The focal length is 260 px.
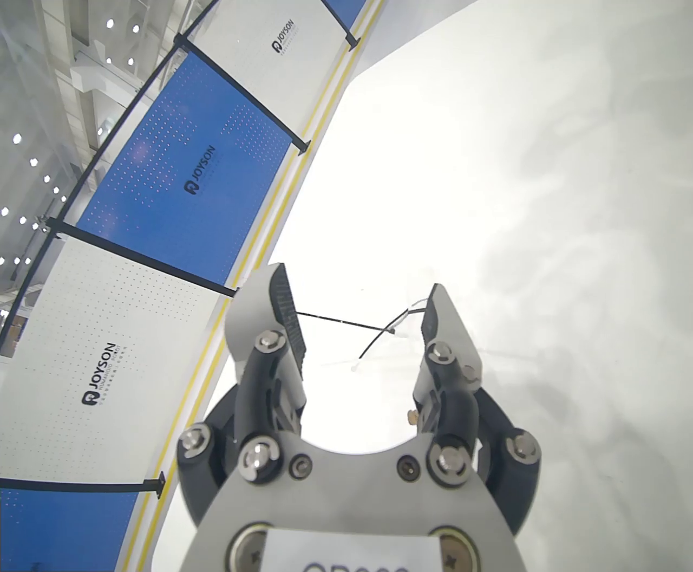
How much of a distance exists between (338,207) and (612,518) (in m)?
0.389

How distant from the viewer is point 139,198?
151.5 cm

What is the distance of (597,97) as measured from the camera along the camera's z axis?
185mm

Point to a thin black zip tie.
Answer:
(346, 322)

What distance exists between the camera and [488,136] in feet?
0.809

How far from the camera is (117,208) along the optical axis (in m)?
1.438

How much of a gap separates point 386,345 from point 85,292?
5.729 ft

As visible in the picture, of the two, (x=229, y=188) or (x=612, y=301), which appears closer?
(x=612, y=301)

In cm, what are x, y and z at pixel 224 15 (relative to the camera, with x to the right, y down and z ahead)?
(-98.4, -206.4, 181.4)

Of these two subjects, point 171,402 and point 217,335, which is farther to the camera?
point 217,335

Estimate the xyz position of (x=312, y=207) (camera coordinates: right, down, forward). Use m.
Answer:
(-0.069, -0.134, 0.438)

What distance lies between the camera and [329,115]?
7.681 feet

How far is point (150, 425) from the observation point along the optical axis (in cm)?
139.4

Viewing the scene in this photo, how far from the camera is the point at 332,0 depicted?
2375 mm

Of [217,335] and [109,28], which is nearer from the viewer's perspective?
[217,335]

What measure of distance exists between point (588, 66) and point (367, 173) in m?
0.249

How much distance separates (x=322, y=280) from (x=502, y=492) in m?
0.294

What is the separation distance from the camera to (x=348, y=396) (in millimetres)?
243
